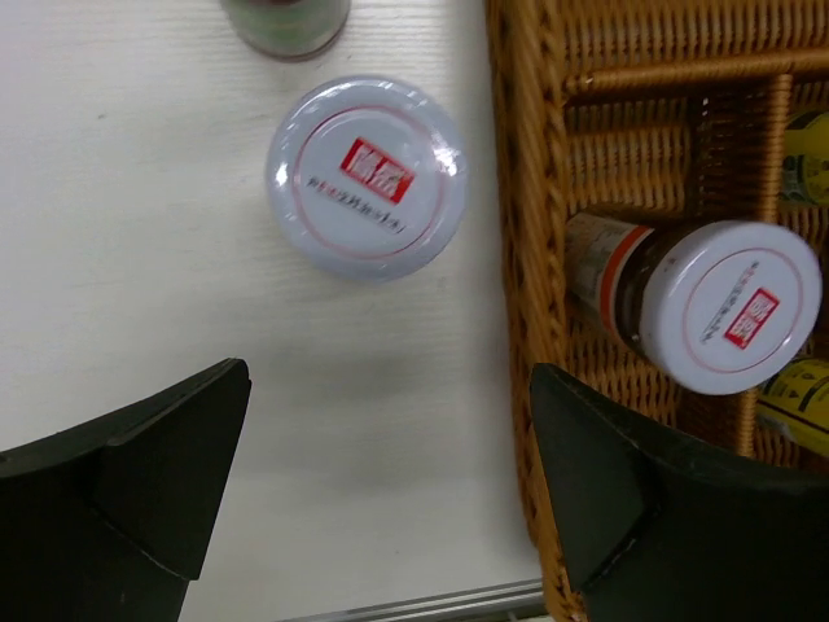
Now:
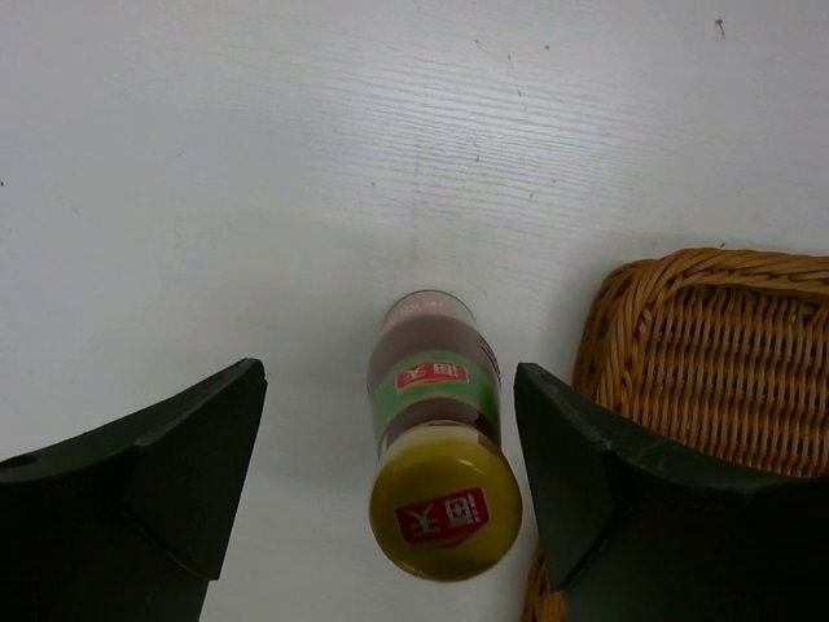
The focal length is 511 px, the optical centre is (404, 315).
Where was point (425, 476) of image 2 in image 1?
moved
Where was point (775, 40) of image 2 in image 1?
out of view
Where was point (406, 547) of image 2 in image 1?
moved
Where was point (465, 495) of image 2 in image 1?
moved
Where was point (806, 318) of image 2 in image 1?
out of view
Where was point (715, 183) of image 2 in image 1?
out of view
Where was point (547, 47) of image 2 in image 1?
out of view
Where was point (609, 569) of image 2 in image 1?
on the gripper
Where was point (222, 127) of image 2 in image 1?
out of view
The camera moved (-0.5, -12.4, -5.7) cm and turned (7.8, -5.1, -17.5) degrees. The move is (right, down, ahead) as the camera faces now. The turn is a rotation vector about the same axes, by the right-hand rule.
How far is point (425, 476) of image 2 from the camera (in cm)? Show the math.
In image 1: it moved, so can't triangulate
Depth by eye ≈ 10.5 cm
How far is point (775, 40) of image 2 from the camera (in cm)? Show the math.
In image 1: out of view, so can't triangulate
Depth by eye ≈ 26.0 cm
